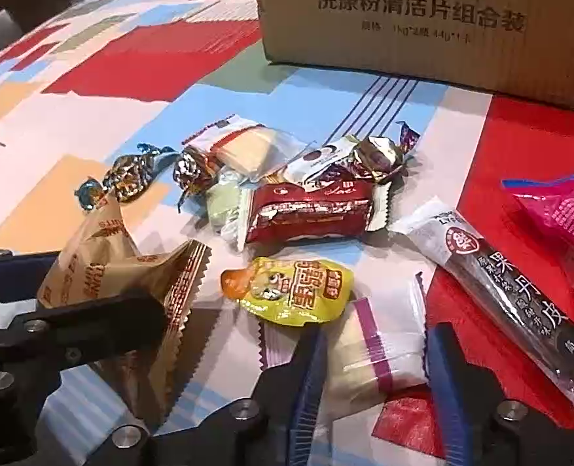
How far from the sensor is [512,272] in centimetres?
12.4

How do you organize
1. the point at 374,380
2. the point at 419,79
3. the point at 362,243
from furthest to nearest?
the point at 419,79, the point at 362,243, the point at 374,380

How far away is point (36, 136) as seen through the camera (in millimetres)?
312

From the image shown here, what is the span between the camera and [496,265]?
0.127 metres

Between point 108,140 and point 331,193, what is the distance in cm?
19.1

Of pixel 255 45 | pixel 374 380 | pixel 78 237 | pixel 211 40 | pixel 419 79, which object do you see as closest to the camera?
pixel 374 380

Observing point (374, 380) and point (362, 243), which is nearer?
point (374, 380)

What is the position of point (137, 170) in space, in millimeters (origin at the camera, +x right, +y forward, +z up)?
(-86, 216, 34)

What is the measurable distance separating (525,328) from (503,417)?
0.054 metres

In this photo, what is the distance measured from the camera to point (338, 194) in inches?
6.41

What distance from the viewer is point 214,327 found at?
0.153m

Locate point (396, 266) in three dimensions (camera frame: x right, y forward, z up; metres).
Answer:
(0.043, 0.155, -0.014)

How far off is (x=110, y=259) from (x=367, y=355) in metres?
0.094

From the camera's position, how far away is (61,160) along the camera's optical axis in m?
0.268

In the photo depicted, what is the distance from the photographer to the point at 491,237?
155 millimetres

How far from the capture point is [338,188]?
165mm

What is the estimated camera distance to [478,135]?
0.201m

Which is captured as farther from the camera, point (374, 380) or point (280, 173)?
point (280, 173)

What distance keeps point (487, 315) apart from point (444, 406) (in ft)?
0.162

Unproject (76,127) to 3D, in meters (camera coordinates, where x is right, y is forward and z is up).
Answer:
(-0.181, 0.299, 0.085)

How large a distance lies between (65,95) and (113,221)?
0.309 metres

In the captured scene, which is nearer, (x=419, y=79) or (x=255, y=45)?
(x=419, y=79)

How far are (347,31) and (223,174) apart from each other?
135 mm
